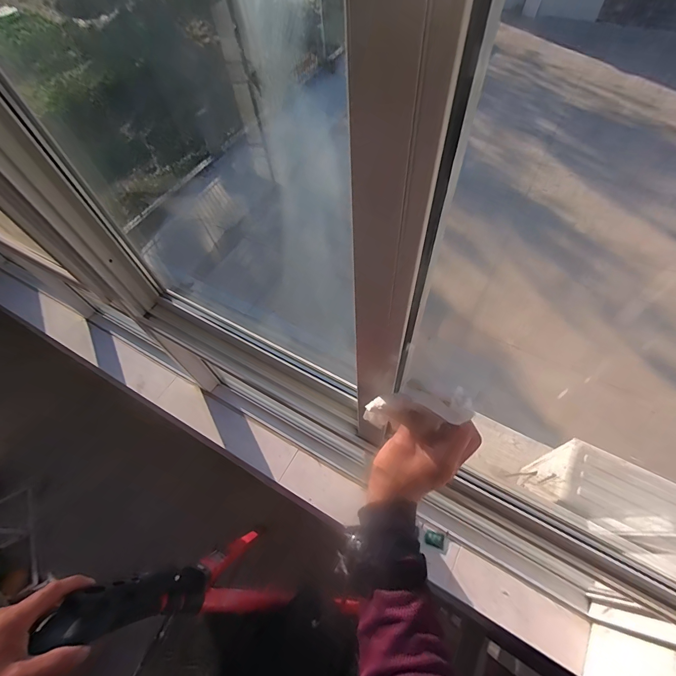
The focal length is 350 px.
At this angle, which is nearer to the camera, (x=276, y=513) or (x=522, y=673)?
(x=522, y=673)

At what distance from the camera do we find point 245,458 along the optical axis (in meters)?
1.341

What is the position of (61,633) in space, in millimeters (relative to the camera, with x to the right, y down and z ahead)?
(-304, 326, 386)

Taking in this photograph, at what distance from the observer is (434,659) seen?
305 mm

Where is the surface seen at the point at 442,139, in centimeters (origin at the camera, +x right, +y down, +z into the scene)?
(5.4, -10.2, 18.0)

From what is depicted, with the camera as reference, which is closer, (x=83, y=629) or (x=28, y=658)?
(x=28, y=658)

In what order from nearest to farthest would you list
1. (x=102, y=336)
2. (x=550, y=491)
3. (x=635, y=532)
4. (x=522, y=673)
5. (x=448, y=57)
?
(x=448, y=57)
(x=635, y=532)
(x=522, y=673)
(x=550, y=491)
(x=102, y=336)

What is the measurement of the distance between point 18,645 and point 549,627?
124.3 centimetres

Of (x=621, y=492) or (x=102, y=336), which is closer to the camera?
(x=621, y=492)

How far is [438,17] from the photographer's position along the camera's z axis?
14.0cm

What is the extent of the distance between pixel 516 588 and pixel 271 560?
3.882 feet

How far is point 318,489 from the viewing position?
1.220 meters

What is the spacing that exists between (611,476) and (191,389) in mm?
1585

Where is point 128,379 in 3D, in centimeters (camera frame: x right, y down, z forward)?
(-92.5, 18.2, 154.4)

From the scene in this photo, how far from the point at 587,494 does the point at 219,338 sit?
134.5cm

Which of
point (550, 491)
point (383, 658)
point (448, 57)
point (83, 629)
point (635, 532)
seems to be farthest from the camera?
point (550, 491)

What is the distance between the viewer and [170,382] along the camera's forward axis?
1471mm

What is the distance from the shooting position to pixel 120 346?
161.3 centimetres

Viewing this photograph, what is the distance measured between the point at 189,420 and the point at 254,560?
0.871m

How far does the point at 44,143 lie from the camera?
0.628m

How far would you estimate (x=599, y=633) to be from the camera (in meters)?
0.917

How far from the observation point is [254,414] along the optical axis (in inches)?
54.16

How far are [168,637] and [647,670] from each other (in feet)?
3.273
